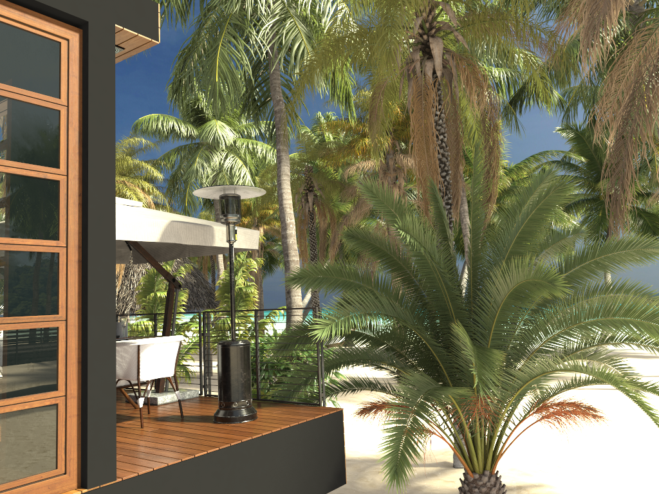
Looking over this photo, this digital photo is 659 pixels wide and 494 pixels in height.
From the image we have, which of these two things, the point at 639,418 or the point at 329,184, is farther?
the point at 329,184

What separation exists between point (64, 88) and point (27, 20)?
43cm

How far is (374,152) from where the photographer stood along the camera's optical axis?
12706mm

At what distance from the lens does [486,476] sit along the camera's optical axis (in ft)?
22.8

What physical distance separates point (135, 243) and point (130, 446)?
267 cm

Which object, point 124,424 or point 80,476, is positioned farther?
point 124,424

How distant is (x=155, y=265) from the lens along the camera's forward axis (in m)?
6.69

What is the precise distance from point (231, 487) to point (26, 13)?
355 centimetres

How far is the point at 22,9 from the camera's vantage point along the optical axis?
3.45m

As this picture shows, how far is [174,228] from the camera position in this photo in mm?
5490

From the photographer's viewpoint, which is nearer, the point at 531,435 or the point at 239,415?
the point at 239,415

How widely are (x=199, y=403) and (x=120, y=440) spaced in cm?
164

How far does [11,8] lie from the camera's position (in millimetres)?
3396

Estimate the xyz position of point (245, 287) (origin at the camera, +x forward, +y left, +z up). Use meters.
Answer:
(12.87, 1.89, -1.15)

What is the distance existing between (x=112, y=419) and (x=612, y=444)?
10.7 metres

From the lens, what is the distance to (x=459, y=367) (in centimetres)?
669

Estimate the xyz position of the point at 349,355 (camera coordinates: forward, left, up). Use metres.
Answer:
(6.68, -0.23, -1.40)

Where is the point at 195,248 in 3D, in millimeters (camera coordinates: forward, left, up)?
(7094, 1668, -155)

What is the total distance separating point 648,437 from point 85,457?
11.7 m

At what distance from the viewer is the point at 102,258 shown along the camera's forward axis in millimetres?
3629

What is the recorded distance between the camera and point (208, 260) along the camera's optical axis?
3992 centimetres

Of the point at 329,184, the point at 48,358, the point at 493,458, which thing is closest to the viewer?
the point at 48,358

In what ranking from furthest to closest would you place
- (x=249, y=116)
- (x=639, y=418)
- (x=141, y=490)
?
(x=249, y=116), (x=639, y=418), (x=141, y=490)
